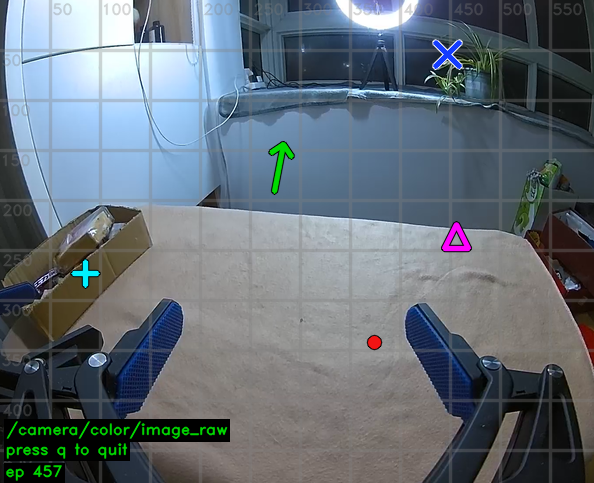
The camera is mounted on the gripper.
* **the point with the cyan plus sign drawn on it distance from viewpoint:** 11 inches
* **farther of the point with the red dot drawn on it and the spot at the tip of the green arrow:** The spot at the tip of the green arrow
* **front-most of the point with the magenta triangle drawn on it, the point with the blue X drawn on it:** The point with the magenta triangle drawn on it
